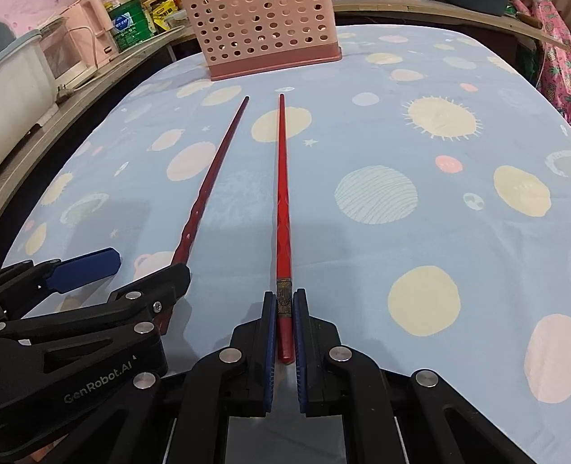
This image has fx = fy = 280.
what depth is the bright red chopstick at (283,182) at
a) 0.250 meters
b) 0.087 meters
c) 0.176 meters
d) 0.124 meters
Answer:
c
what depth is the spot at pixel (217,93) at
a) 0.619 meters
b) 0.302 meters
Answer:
b
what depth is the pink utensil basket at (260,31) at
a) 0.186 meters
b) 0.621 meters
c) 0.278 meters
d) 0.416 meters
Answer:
c
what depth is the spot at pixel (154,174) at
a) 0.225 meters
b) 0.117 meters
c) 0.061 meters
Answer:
a
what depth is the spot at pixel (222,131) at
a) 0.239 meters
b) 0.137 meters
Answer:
a
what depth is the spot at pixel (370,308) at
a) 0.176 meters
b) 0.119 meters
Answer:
b
